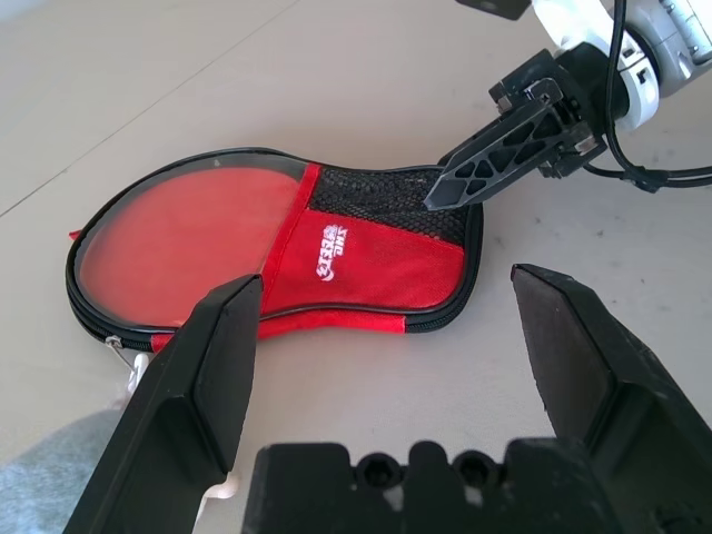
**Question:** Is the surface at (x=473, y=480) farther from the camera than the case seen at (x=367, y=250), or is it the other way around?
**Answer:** case seen at (x=367, y=250)

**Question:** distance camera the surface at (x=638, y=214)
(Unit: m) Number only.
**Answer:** 0.299

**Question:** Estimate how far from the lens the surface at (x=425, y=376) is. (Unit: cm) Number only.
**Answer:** 23.4

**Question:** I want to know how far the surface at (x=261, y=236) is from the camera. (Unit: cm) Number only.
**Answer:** 30.0

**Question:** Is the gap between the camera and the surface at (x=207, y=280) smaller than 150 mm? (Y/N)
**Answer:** N.

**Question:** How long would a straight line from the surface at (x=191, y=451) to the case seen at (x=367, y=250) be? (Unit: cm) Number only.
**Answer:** 19.3

